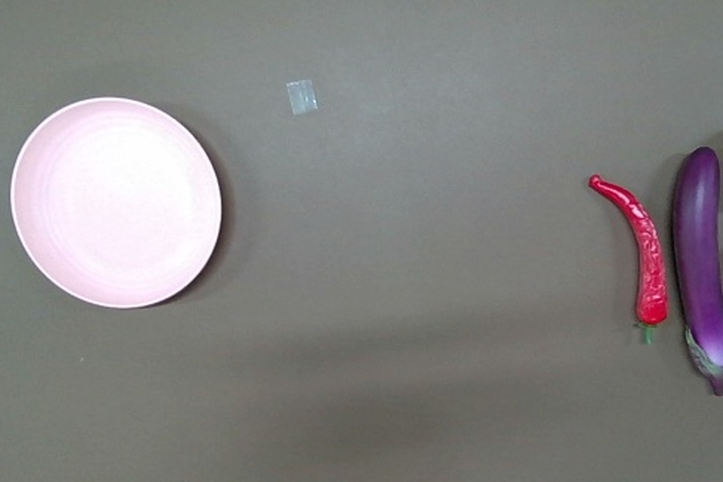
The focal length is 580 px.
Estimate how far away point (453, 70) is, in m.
0.551
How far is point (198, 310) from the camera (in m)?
0.582
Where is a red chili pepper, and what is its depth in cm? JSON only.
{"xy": [652, 294], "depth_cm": 56.2}
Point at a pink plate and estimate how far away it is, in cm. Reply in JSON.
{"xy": [115, 186], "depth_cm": 55.7}
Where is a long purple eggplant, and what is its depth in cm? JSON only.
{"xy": [698, 181], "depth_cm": 53.9}
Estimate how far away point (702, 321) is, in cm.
55.9
